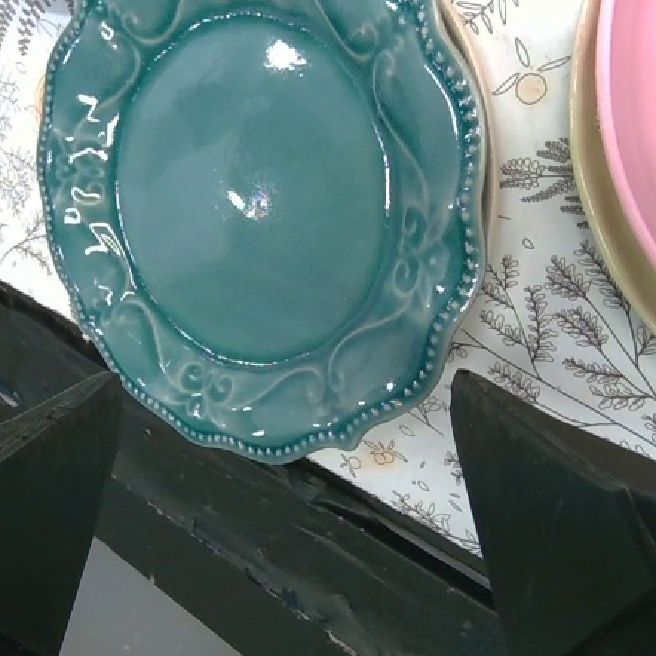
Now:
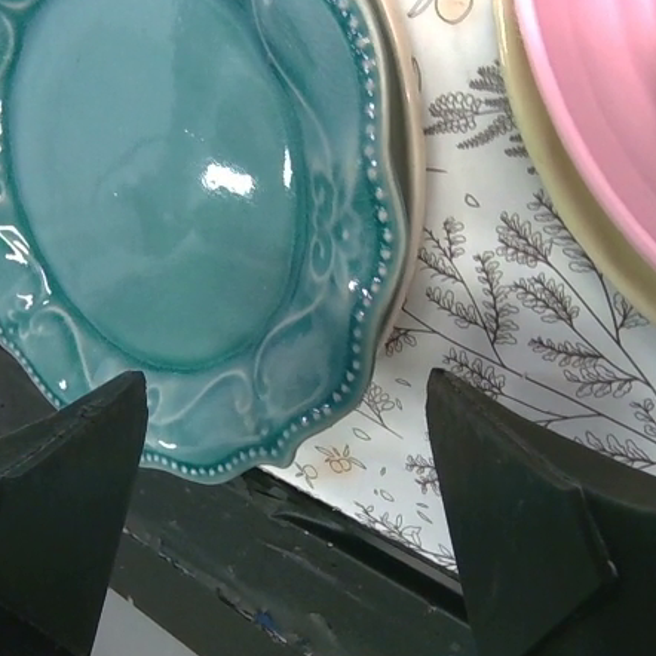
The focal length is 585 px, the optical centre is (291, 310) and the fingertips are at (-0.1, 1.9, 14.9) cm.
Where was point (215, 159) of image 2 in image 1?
[314, 189]
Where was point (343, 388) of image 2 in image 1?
[414, 385]
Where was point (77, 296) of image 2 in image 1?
[160, 292]
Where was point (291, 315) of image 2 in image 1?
[370, 322]
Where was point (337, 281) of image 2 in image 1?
[420, 297]
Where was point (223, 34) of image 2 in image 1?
[338, 91]
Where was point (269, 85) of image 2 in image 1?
[374, 135]
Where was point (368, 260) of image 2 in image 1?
[451, 283]
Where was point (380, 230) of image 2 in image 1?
[464, 260]
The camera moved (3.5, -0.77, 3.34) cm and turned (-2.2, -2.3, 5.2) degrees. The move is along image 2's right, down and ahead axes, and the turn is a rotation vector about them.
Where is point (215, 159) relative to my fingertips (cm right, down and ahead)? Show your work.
In image 1: (314, 189)
Lens distortion: small
Corrected for the turn = (314, 189) rotated by (2.2, 2.3, -5.2) degrees = (326, 162)
Shift in x = 326 - 215 = 111 px
Pixels from centre = 326 - 291 = 35 px
Depth = (focal length · move right - pixels from centre · move ahead) / shift = (585 · 3.5 - 35 · 3.34) / 111 = (2047.5 - 116.9) / 111 = 1930.6 / 111 = 17.4 cm
Right of the camera = (x - centre x) · depth / focal length = (215 - 291) · 17.4 / 585 = -2.3 cm
Down from the camera = (y - centre y) · depth / focal length = (159 - 310) · 17.4 / 585 = -4.5 cm
From the fingertips = (right, down, depth) - fingertips = (-2.3, -4.5, 17.4) - (-0.1, 1.9, 14.9) = (-2.2, -6.4, 2.5) cm
Between the fingers? no
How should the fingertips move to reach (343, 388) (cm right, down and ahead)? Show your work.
In image 1: (414, 385)
Lens distortion: small
Corrected for the turn = (414, 385) rotated by (2.2, 2.3, -5.2) degrees = (444, 350)
Shift in x = 444 - 343 = 101 px
Pixels from centre = 444 - 291 = 153 px
Depth = (focal length · move right - pixels from centre · move ahead) / shift = (585 · 3.5 - 153 · 3.34) / 101 = (2047.5 - 511.02) / 101 = 1536.48 / 101 = 15.2 cm
Right of the camera = (x - centre x) · depth / focal length = (343 - 291) · 15.2 / 585 = 1.4 cm
Down from the camera = (y - centre y) · depth / focal length = (388 - 310) · 15.2 / 585 = 2.0 cm
From the fingertips = (right, down, depth) - fingertips = (1.4, 2.0, 15.2) - (-0.1, 1.9, 14.9) = (1.5, 0.1, 0.3) cm
Between the fingers? yes
